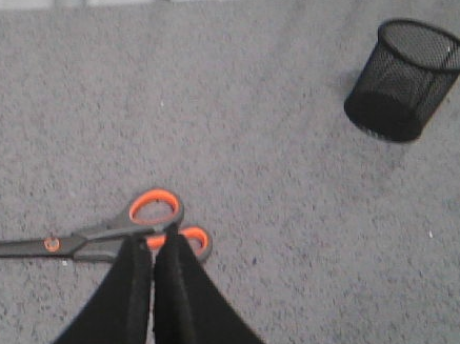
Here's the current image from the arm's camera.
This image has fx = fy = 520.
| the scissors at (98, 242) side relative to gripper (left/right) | Left |
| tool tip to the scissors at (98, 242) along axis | 23.1 cm |
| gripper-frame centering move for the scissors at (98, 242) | Left 3.9 cm; down 14.4 cm |
